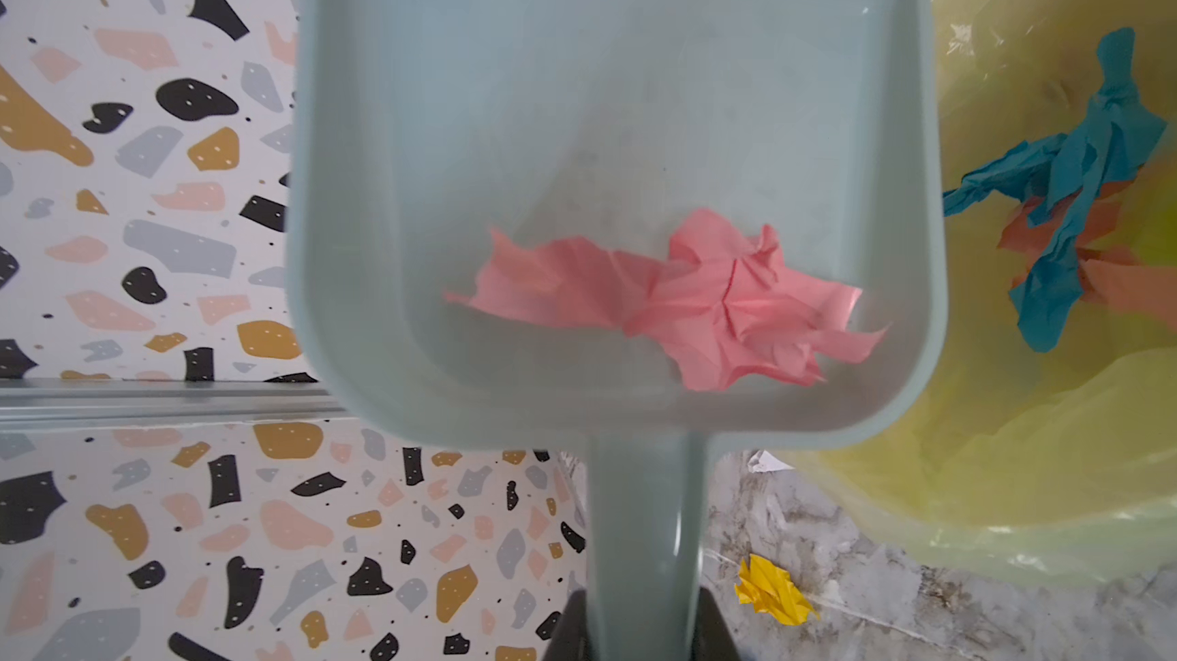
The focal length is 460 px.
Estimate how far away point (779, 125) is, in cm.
11.2
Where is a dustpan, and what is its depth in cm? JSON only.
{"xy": [550, 83], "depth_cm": 10.5}
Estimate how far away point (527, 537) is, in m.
0.631
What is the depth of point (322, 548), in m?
0.491
